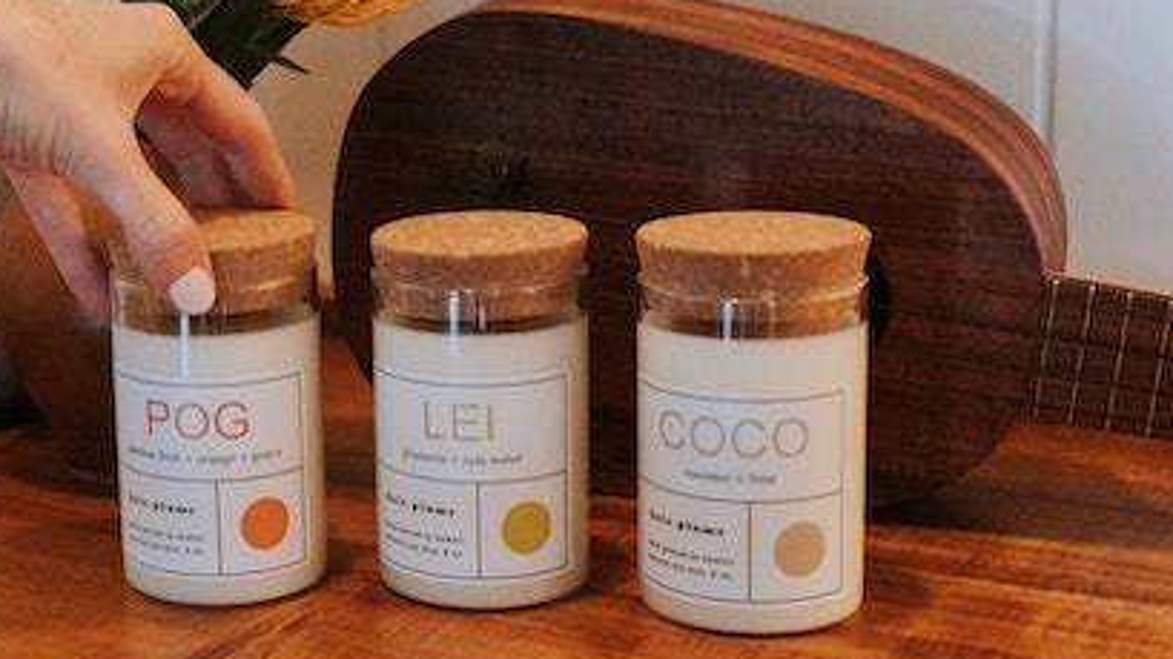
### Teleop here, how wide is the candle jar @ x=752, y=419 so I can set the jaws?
Approximately 6.5 centimeters

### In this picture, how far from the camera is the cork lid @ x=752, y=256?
Approximately 105.3 centimeters

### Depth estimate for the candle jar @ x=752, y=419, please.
Approximately 105.8 centimeters

